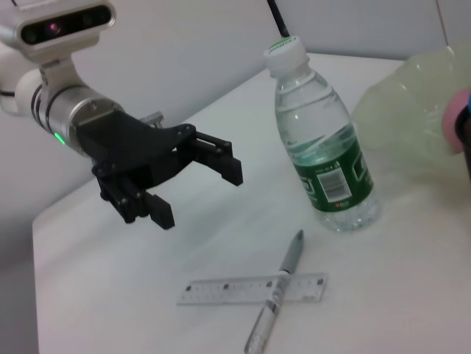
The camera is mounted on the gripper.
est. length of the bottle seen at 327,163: 18 cm
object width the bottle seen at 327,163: 6 cm
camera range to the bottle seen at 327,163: 36 cm
